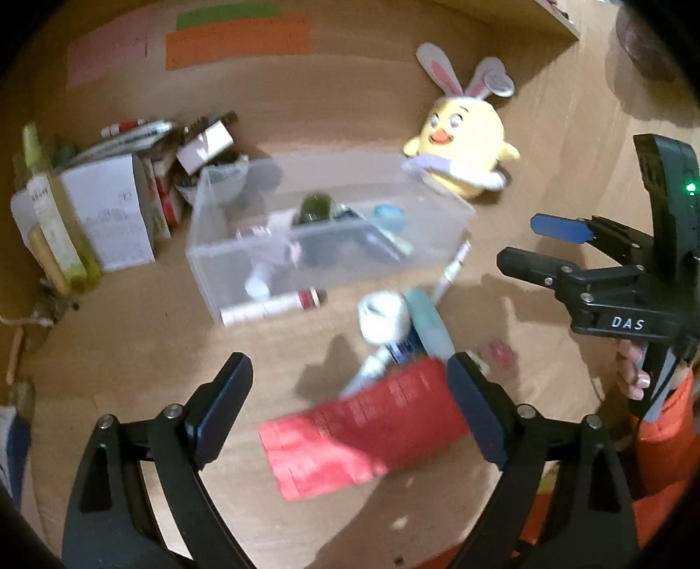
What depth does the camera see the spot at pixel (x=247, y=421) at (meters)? 0.160
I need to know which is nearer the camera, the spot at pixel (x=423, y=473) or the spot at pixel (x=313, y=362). spot at pixel (x=423, y=473)
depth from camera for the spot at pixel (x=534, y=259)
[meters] 0.133
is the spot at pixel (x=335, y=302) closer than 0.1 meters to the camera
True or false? False
